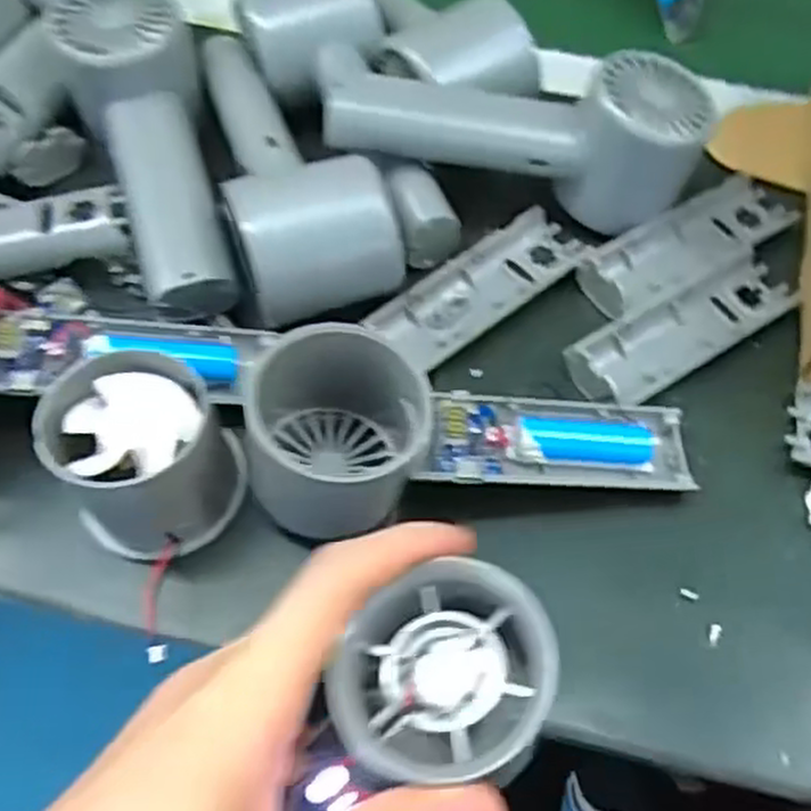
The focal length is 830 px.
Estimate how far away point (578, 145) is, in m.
0.331
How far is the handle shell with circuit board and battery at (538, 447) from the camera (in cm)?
30.2
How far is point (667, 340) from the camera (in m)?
0.340
